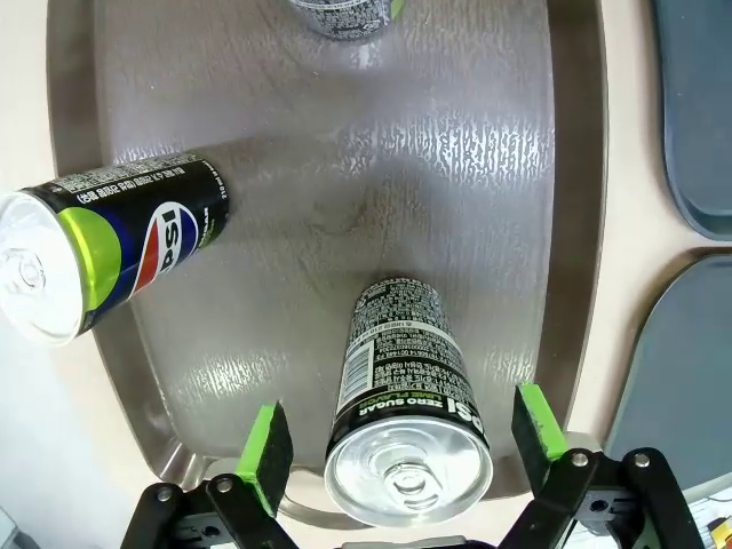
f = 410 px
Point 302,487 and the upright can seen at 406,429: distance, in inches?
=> ~8.2 in
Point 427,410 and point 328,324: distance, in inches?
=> ~5.1 in
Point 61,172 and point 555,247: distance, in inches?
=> ~10.7 in
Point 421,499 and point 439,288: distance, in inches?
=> ~4.9 in
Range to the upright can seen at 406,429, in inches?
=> ~4.1 in
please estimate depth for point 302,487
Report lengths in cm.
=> ~27.2 cm
